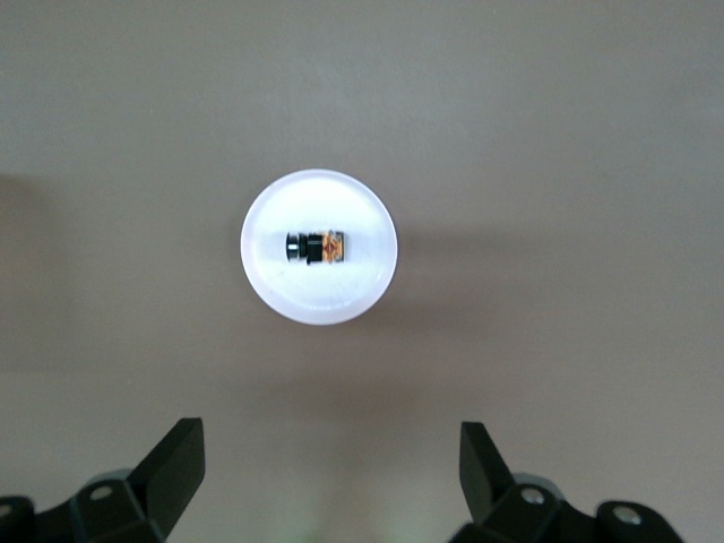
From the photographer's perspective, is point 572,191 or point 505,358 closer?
point 572,191

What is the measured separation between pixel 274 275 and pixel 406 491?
352 mm

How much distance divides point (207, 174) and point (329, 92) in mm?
172

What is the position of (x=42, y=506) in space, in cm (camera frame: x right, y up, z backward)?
(-45.7, -33.1, -61.6)

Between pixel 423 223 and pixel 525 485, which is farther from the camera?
pixel 423 223

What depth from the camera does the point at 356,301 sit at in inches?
21.28

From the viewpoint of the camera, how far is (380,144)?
50.4cm

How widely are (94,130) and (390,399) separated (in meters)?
0.49

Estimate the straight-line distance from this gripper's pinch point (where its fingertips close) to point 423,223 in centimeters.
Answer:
38.9

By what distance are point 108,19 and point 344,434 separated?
0.57m

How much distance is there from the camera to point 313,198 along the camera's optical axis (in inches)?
20.39

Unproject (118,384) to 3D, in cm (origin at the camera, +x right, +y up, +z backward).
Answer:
(-32.7, -14.7, -57.6)

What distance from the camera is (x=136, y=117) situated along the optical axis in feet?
1.64

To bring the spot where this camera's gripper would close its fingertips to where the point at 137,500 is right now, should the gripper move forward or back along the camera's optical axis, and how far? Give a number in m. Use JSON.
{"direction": "back", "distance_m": 0.053}

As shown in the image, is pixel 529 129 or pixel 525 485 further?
pixel 529 129

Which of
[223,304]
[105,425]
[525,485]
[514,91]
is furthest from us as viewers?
[105,425]

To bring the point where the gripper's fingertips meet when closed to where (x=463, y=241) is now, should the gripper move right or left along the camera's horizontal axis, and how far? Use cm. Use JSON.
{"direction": "right", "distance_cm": 12.9}

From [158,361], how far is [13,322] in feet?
0.63

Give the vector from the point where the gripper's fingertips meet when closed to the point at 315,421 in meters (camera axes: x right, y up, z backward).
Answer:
(-0.056, -0.138, -0.420)

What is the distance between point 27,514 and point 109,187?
0.50 metres

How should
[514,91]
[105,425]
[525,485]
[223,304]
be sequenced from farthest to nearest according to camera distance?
[105,425] → [223,304] → [514,91] → [525,485]

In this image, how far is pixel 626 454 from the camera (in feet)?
1.93

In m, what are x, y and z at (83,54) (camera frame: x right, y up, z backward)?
(-0.315, 0.244, -0.485)

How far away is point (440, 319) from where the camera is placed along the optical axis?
551 mm

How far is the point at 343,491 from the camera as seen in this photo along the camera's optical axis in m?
0.61

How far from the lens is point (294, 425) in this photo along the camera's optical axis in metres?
0.59

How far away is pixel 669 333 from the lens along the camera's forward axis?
0.55 meters
